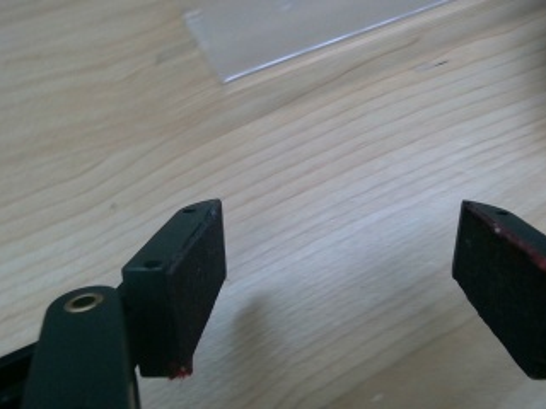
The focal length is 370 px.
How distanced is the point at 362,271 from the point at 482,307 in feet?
0.138

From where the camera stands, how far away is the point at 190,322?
75 mm

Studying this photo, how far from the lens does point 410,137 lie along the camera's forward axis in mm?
145

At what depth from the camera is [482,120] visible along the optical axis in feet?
0.477

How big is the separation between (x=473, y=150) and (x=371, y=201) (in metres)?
0.048

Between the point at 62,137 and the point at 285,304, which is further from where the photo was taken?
the point at 62,137

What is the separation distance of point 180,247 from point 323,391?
60 millimetres

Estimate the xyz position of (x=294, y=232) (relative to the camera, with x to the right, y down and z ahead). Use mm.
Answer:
(8, 10, 129)

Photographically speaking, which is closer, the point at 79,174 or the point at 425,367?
the point at 425,367

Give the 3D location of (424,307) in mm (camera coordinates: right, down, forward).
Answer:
(46, 32, 109)

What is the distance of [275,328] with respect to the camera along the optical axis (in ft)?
0.366

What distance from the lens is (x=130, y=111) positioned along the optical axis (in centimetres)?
17.3

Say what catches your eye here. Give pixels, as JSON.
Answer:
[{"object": "clear rack", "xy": [302, 29]}]

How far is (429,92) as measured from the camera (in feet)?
0.516

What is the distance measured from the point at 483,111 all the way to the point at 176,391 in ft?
0.506

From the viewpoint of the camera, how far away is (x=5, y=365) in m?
0.062

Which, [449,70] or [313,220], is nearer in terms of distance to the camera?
[313,220]

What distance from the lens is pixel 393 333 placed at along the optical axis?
0.106 m
